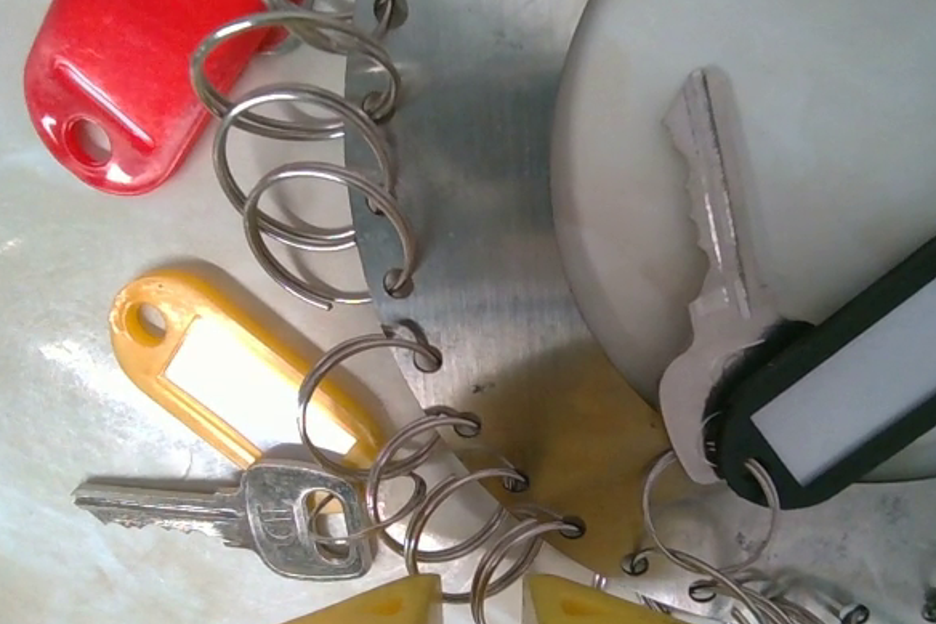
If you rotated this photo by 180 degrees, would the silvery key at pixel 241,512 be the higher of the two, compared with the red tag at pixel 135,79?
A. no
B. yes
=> B
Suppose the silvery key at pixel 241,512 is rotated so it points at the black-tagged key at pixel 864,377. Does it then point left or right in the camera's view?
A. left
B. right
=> B
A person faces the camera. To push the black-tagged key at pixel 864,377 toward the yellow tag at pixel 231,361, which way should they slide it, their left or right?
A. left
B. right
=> B
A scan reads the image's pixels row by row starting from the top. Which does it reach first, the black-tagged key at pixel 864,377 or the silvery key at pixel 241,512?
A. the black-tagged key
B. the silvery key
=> A
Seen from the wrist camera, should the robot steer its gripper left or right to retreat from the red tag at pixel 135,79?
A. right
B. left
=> A
